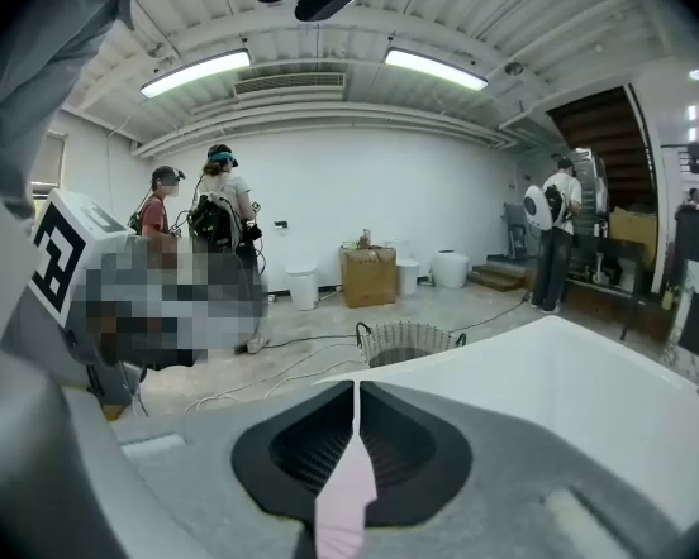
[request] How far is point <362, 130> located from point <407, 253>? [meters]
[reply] 1.97 m
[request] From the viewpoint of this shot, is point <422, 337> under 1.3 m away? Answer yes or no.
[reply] yes
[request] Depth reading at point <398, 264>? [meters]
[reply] 2.38 m
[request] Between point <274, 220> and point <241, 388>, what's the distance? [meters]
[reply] 2.22 m
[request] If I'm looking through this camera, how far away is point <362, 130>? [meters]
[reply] 2.47 m
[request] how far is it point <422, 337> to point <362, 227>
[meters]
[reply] 2.19 m
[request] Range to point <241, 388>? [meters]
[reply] 1.03 m
